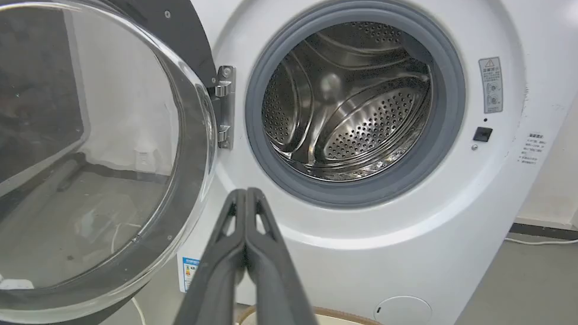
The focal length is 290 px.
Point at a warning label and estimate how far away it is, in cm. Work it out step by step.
Location: (488, 64)
Edges: (489, 58), (495, 112)
Size in pixels = √((495 - 489)² + (112 - 58)²) = 54 px
Real size ≈ 7.9 cm
Distance = focal length · real size / size in pixels = 290 · 7.9 / 54 = 42.4 cm
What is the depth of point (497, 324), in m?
0.689
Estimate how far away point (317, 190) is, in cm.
54.7
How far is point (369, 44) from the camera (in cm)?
70.1
